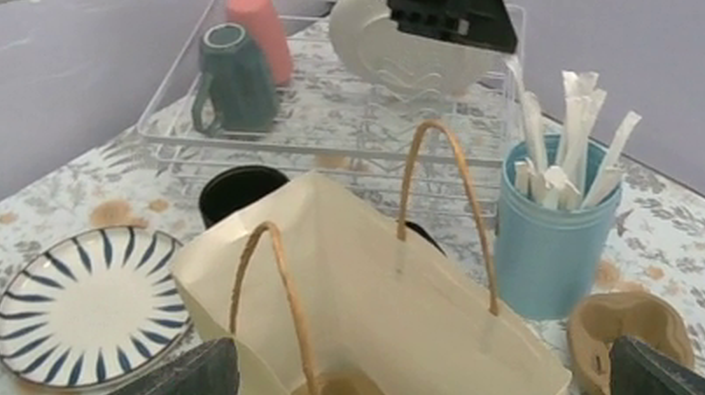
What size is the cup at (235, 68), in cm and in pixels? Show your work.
Real span: about 12.7 cm
Opposite edges: (235, 25), (235, 131)
Span in pixels = 131 - 25 = 106 px
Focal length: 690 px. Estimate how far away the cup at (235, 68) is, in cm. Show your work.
Depth = focal length * real span / span in pixels = 690 * 12.7 / 106 = 82.7 cm
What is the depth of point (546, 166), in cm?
62.6
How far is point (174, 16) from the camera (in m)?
0.906
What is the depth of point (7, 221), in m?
0.788
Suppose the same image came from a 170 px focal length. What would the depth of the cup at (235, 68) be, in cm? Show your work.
Depth = focal length * real span / span in pixels = 170 * 12.7 / 106 = 20.4 cm
